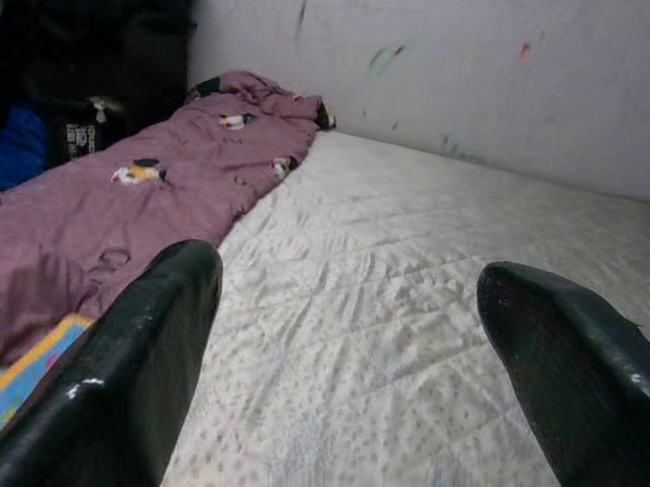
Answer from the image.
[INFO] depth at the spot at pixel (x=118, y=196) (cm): 75.8
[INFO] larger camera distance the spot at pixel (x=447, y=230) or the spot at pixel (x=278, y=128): spot at pixel (x=278, y=128)
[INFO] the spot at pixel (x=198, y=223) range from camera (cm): 71.1
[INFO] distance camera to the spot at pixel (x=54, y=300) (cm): 46.9
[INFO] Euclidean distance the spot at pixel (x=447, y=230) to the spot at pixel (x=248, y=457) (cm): 66.0
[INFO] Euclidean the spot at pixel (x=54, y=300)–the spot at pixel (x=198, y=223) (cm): 27.7
